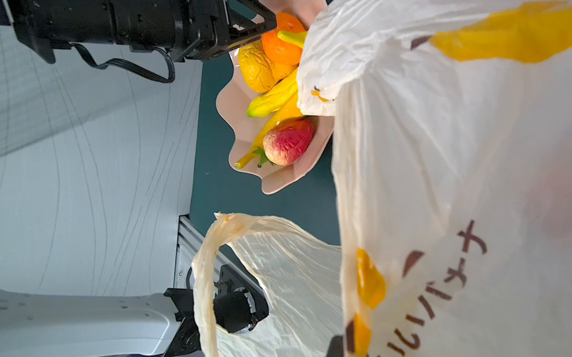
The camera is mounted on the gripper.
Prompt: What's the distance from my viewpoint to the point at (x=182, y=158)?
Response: 29.9 in

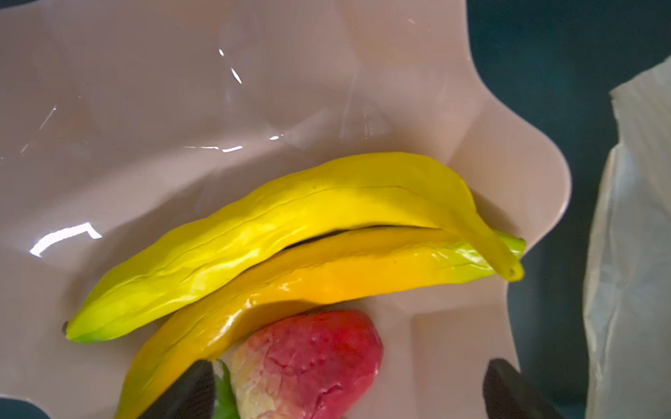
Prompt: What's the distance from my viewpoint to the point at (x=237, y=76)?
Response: 6.3 in

